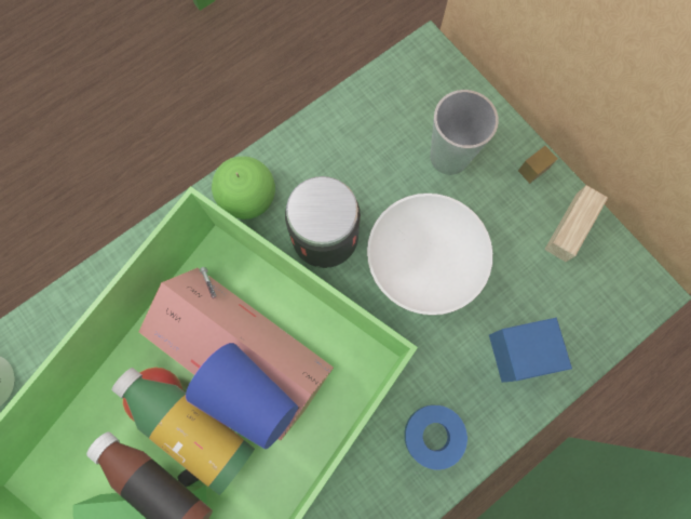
How much further from the lens than the cup at pixel (x=241, y=396) is the block at pixel (x=529, y=350) in cm?
10.0 centimetres.

Let me know how far beyond the surface at (x=27, y=450) the surface at (x=194, y=85) sits along the viewing direction. In cm, please.
118.4 centimetres.

Between the jar at pixel (x=323, y=222) and the surface at (x=301, y=52), which is nearer the lens?
The jar at pixel (x=323, y=222).

Tell me the distance from the viewpoint to the surface at (x=290, y=283). In cm, please.
70.0 centimetres.

Say the depth of the surface at (x=438, y=469). In cm, please.
63.1 centimetres.

Estimate the real-world distance between the cup at pixel (x=241, y=396) and the surface at (x=301, y=52). In cm, please.
156.7 centimetres.

